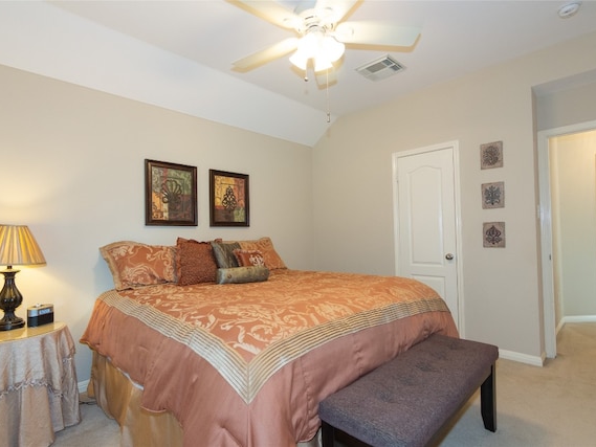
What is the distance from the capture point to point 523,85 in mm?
2858

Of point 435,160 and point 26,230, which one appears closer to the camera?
point 26,230

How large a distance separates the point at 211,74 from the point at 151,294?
2.12 meters

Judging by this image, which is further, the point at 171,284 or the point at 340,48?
the point at 171,284

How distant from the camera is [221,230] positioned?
3.52 metres

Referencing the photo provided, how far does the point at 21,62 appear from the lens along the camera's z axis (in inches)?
89.3

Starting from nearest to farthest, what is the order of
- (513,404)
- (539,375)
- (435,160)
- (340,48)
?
(340,48) < (513,404) < (539,375) < (435,160)

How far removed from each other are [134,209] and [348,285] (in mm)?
2022

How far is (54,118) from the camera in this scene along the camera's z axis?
8.03 feet

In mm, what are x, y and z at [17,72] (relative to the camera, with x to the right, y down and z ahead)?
(-2048, -1101, 2286)

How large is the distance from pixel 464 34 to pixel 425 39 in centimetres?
29

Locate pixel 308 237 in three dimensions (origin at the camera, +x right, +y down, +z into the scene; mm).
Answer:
(152, 195, 4516)

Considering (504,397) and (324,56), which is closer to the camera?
(324,56)

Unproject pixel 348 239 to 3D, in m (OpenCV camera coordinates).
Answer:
(0.67, 0.21, 4.19)

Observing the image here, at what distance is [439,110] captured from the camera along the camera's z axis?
337 centimetres

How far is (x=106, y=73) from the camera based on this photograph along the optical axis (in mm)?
2601

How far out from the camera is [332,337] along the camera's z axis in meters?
1.42

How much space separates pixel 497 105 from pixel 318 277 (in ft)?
7.78

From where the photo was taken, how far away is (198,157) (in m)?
3.33

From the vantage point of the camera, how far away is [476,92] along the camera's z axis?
10.2ft

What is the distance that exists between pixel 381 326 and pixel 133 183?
2.45 m

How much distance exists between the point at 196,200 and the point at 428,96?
2.75 metres

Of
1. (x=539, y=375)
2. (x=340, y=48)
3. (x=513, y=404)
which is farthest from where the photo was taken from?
(x=539, y=375)
